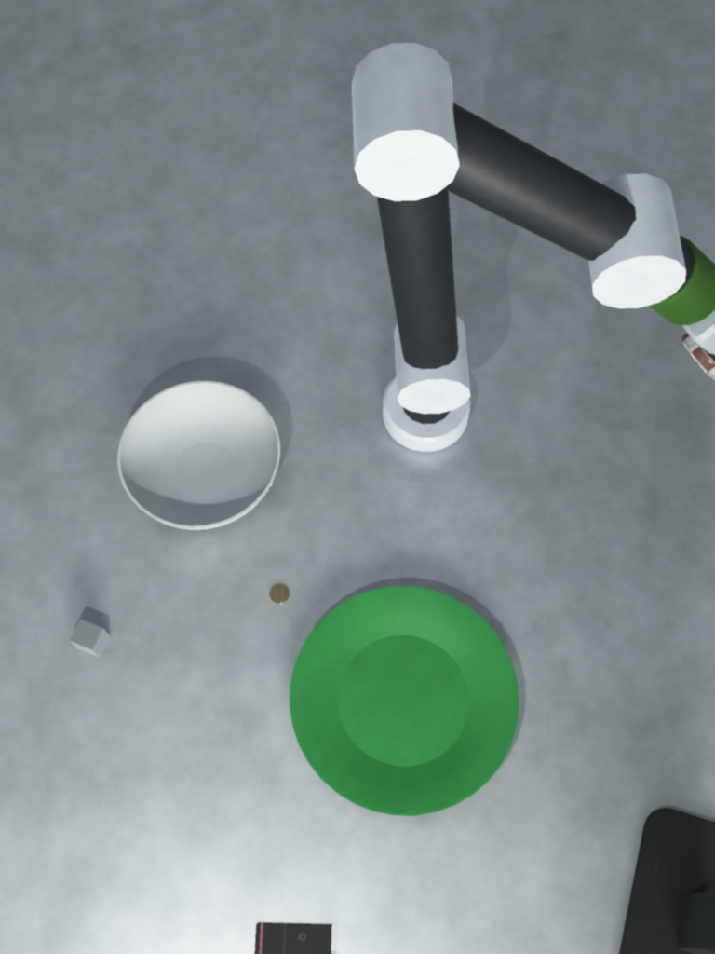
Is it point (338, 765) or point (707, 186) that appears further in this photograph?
point (707, 186)

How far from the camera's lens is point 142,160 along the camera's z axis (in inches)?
59.87

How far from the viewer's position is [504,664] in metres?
1.197

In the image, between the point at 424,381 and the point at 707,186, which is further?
the point at 707,186

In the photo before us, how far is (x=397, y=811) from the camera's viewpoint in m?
1.130

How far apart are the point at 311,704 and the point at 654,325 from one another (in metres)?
0.687

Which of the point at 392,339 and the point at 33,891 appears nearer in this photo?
the point at 33,891

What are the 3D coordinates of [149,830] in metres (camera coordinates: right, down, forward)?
(-0.230, 0.390, 1.144)

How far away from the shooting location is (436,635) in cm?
122.5

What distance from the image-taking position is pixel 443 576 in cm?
126.1

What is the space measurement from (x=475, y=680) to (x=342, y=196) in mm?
722

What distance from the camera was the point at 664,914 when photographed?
109.8cm

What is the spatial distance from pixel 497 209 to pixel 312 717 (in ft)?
1.977

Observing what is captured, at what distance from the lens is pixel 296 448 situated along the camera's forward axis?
1331 millimetres

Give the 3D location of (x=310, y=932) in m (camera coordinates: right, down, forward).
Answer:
(-0.050, 0.484, 1.101)

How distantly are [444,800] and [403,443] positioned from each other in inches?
17.36

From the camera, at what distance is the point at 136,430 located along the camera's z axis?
1.295m
